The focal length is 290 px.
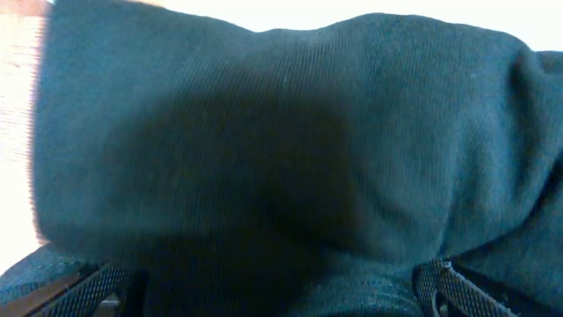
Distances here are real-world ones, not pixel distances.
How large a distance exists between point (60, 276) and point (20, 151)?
0.751ft

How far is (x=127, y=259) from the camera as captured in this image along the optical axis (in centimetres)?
7.9

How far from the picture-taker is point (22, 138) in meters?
0.232

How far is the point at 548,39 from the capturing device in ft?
0.582

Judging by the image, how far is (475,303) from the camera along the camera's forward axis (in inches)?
2.68

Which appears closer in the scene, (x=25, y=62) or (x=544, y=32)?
(x=544, y=32)

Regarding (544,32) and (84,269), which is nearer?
(84,269)

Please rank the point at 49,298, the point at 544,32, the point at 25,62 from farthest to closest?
the point at 25,62, the point at 544,32, the point at 49,298

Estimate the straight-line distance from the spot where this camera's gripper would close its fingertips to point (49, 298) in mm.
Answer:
60

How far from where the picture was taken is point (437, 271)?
0.080 meters

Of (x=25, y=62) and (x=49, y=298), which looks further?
(x=25, y=62)

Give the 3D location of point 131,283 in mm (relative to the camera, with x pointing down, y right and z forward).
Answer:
(34, -42, 78)

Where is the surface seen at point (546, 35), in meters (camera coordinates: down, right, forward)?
(-0.078, 0.166, 0.178)

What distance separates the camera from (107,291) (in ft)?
0.244

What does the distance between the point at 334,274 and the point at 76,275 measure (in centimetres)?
6.7

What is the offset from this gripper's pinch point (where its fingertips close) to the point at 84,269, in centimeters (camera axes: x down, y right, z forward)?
(-0.6, -5.0, -2.3)

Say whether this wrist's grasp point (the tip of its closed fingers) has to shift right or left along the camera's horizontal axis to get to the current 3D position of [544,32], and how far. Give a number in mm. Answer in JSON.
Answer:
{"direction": "right", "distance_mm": 167}

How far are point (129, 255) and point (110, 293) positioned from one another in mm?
10

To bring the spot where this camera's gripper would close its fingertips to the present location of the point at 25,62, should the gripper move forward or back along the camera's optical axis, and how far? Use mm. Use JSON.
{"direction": "forward", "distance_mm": 162}

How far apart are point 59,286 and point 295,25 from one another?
217 mm

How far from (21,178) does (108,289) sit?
8.51 inches

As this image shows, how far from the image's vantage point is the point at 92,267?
0.074 metres

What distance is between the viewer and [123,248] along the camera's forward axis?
0.260 ft

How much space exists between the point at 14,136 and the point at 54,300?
9.88 inches

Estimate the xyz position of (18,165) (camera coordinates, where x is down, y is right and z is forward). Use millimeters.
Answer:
(5, -210, 225)

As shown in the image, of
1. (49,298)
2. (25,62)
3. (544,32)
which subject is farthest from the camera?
(25,62)

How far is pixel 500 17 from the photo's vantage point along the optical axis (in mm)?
189
